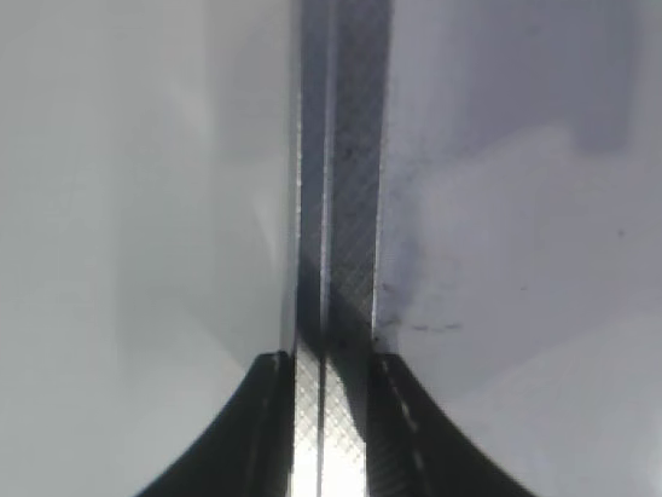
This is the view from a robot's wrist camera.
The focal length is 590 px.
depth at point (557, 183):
0.11 m.
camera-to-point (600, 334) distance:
0.12 m.
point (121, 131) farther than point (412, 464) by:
0.02 m.
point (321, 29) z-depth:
0.10 m.
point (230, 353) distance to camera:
0.11 m.
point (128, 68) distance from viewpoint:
0.10 m.
